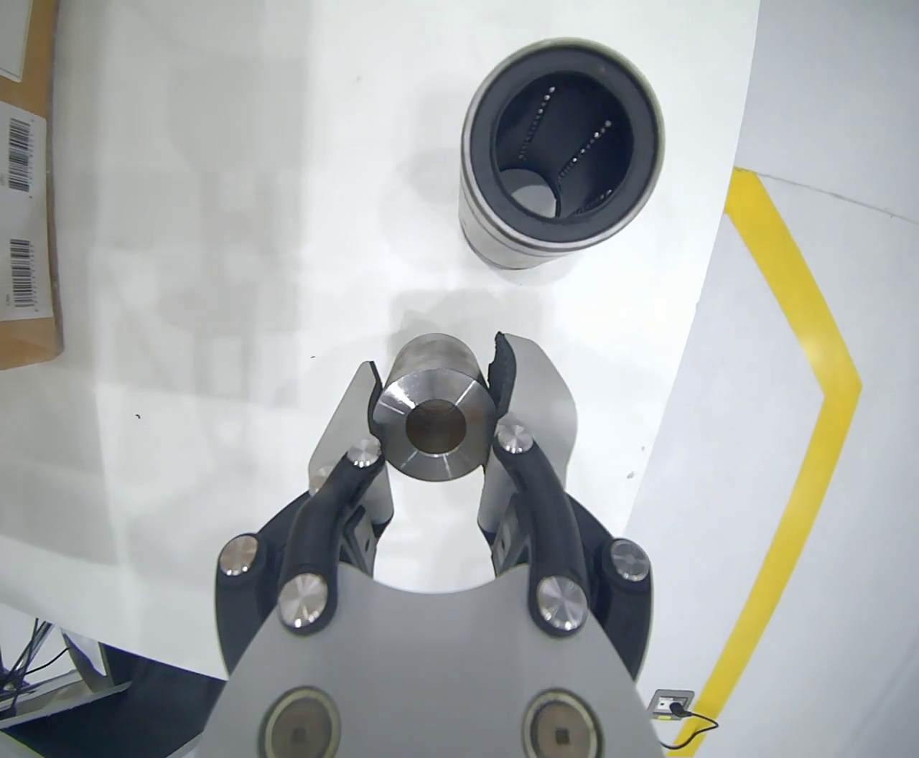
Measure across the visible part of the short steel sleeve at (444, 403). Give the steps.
Actual size ≈ 3.3 cm
Edge pixels: (379, 431), (485, 387)
Apparent size = √((485 - 379)² + (431 - 387)²) = 115 px
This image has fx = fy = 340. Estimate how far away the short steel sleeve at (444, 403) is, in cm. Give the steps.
Distance from the camera = focal length · actual size / apparent size = 340 · 3.3 / 115 = 9.8 cm
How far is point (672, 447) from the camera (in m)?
0.754
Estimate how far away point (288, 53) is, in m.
0.141
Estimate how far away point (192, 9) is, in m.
0.138
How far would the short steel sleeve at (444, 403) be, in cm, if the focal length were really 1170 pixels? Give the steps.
Distance from the camera = focal length · actual size / apparent size = 1170 · 3.3 / 115 = 33.6 cm
